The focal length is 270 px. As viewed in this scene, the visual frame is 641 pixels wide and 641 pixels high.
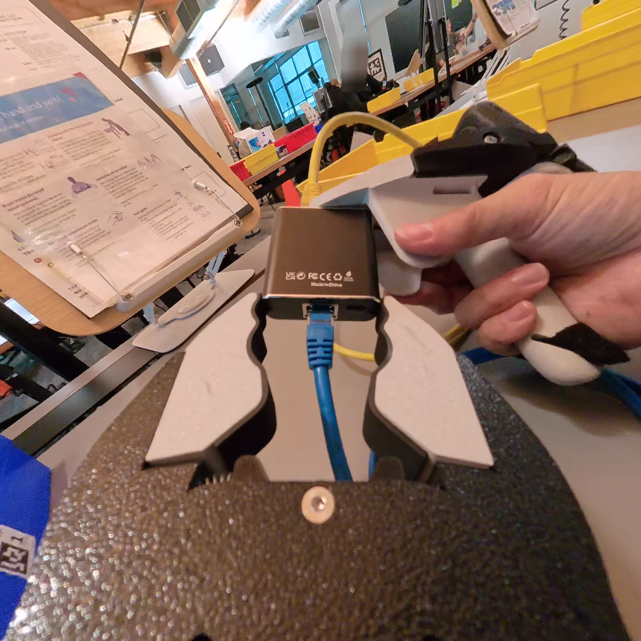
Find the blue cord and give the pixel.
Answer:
(326, 392)

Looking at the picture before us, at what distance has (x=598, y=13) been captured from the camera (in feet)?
2.93

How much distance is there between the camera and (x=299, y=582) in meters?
0.04

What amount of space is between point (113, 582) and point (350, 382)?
20.1 cm

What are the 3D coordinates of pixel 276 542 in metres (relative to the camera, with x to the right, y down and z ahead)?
(-0.007, 0.037, 0.044)

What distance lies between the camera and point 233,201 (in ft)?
1.46

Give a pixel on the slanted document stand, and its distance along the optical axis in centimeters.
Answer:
[217,179], 44.7 centimeters

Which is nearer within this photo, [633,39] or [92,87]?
[92,87]

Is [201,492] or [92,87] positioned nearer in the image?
[201,492]

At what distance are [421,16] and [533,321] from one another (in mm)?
2374

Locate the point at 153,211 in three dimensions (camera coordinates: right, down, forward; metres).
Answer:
(-0.237, -0.154, 0.382)

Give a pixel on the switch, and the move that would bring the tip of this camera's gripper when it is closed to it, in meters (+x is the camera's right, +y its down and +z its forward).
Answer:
(321, 256), offset (0.001, -0.019, -0.017)

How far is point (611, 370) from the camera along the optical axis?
6.30 inches

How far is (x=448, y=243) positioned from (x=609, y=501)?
0.14m

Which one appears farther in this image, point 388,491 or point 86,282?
point 86,282

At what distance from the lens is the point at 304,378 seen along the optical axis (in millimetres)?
258

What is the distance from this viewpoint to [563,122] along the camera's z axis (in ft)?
1.64

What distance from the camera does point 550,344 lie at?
0.415 ft

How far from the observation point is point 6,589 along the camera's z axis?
0.575 feet

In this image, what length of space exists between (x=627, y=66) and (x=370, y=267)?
2.243 ft
